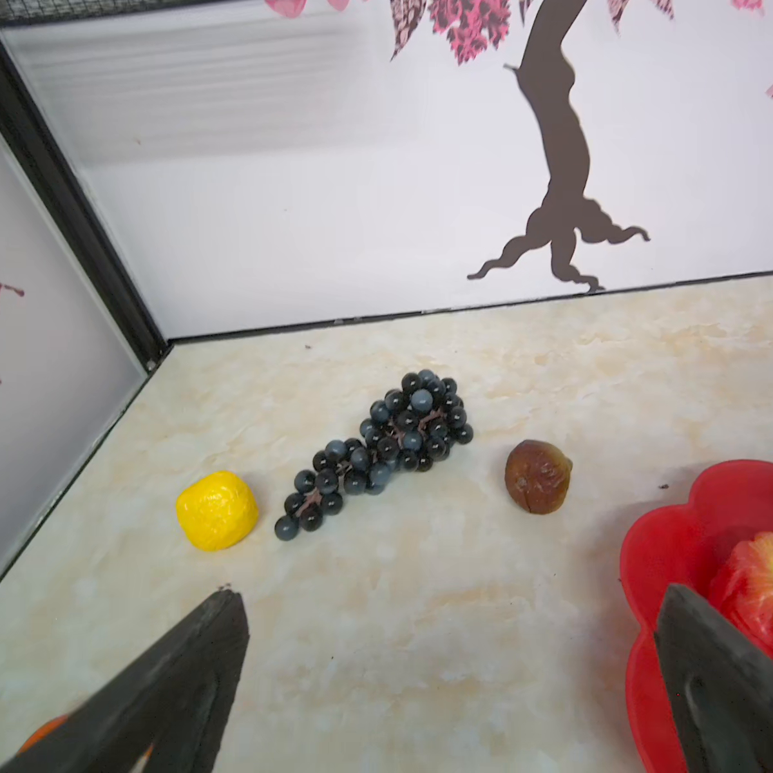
Q1. If a wiper moved leftward across the whole photo, which would it pass later, the grapes at (389, 442) or the small lemon at (217, 511)?
A1. The small lemon

Q2. Would the claim 'the grapes at (389, 442) sits to the left of the small lemon at (217, 511) from the camera's view' be a mistake?
A2. Yes

